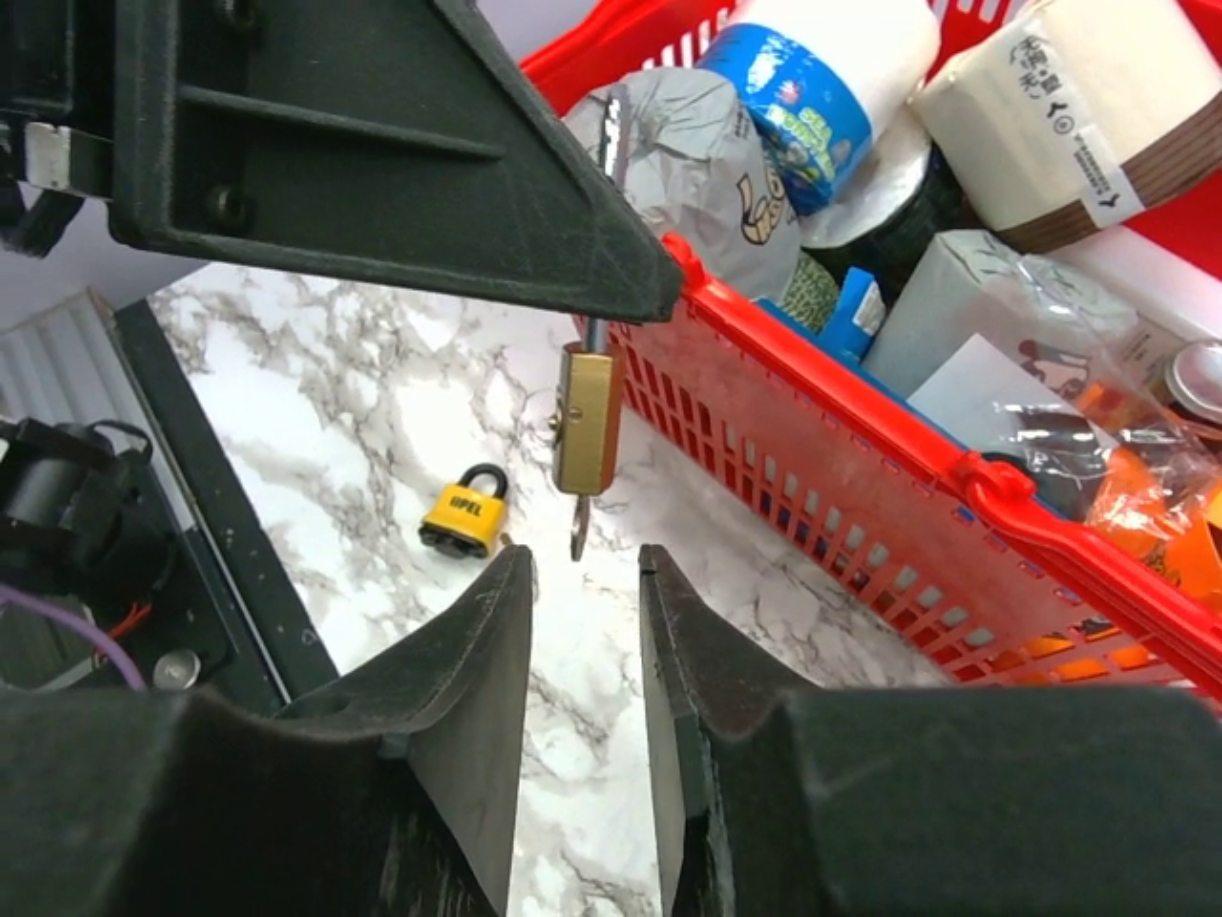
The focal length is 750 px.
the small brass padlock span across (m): 0.044
